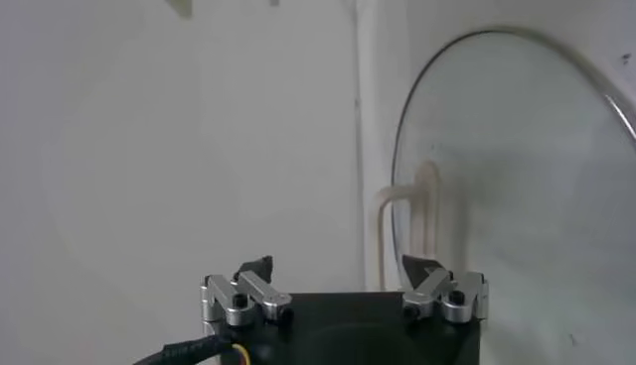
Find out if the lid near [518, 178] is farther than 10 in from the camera no
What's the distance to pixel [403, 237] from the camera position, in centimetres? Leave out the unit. 36.9
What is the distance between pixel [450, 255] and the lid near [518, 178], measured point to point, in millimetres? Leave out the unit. 98
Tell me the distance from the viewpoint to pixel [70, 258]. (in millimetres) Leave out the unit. 512
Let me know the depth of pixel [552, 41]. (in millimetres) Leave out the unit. 154
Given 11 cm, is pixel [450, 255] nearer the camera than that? no
